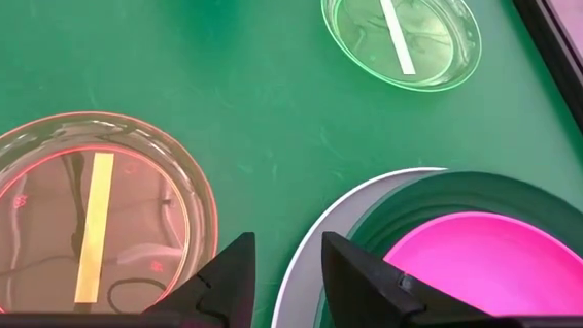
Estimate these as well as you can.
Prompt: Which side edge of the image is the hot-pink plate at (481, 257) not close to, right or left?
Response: left

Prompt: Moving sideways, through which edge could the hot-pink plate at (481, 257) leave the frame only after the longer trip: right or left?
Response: left

